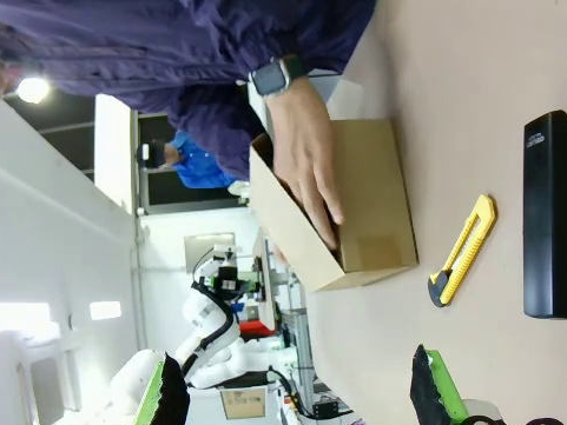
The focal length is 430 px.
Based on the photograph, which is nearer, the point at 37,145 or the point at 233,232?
the point at 37,145

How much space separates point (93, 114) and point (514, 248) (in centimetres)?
688.5

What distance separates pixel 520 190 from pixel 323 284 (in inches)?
11.67

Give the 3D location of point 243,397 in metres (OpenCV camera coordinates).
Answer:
(-0.315, 1.424, 3.087)

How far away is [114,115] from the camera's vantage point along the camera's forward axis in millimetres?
6276

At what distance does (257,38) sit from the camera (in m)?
0.437

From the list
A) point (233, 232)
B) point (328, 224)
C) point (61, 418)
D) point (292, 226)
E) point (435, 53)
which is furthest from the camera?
point (233, 232)

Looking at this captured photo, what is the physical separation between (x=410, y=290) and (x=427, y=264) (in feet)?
0.188

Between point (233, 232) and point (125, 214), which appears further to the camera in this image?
point (233, 232)

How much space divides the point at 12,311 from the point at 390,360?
2.748 m

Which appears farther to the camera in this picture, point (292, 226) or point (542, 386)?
point (292, 226)

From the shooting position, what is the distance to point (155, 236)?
625.5 centimetres

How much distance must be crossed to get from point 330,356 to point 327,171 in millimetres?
636

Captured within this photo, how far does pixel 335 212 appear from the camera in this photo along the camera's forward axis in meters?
0.456

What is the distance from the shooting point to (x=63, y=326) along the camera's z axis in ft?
10.526

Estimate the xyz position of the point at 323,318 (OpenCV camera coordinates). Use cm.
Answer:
(9.5, 25.2, 99.4)

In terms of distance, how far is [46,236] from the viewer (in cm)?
316.4

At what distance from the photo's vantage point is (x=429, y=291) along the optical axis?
41.8cm

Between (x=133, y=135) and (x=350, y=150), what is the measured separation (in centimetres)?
645.4

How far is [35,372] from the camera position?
2.567 meters

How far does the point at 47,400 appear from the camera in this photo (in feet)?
8.579

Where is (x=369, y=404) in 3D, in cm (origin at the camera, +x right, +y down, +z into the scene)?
(14.7, 32.8, 67.2)

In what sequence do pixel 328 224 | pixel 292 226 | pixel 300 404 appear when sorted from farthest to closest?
pixel 300 404
pixel 292 226
pixel 328 224
